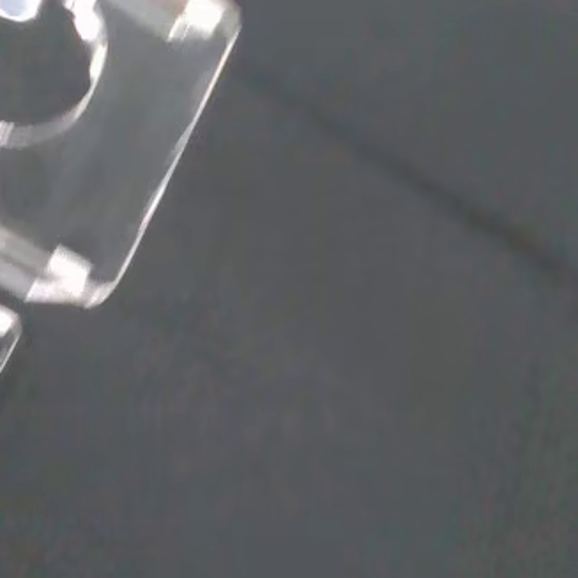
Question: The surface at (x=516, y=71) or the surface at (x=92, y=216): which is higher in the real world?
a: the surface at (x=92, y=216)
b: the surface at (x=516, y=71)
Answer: a

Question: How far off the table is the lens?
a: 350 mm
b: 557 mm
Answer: a

